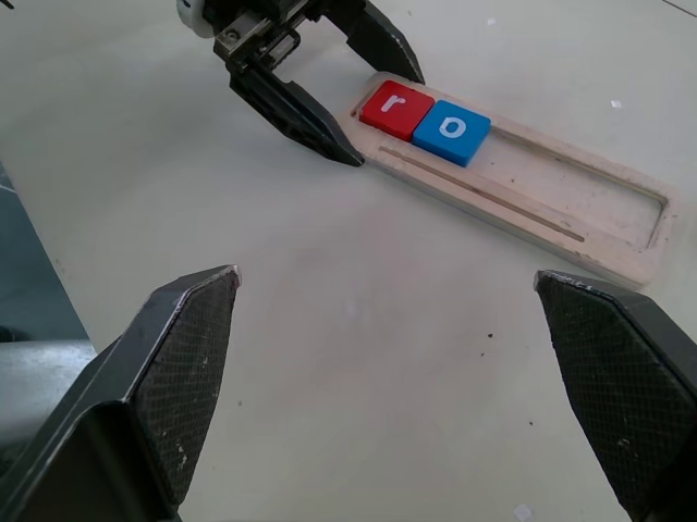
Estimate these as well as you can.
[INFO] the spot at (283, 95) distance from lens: 21.3 cm
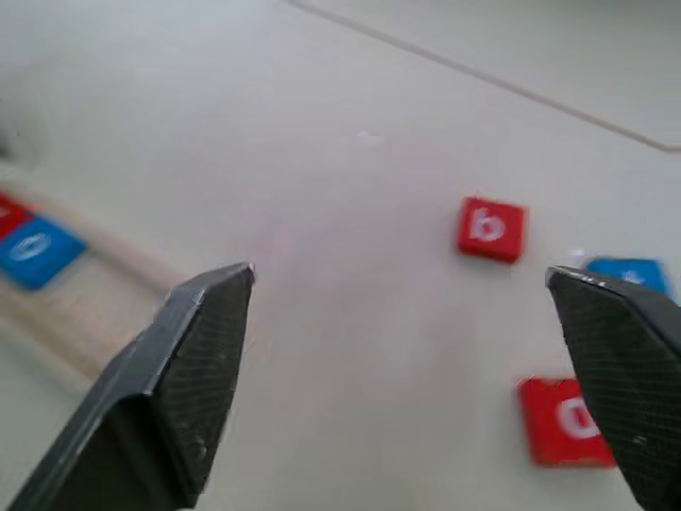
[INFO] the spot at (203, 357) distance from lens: 7.2 cm
